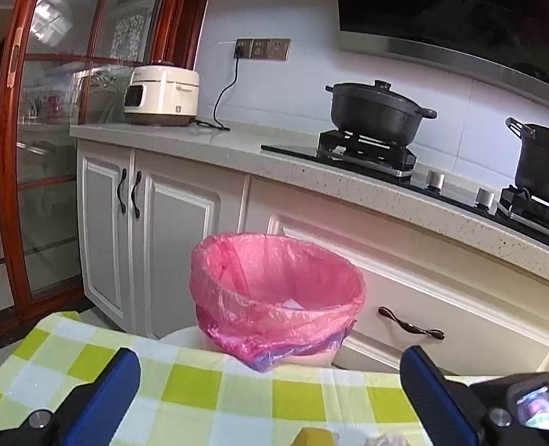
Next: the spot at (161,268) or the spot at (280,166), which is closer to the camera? the spot at (280,166)
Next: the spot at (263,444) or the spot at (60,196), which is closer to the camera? the spot at (263,444)
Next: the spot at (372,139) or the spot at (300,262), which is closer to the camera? the spot at (300,262)
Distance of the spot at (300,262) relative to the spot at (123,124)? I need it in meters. roughly 0.91 m
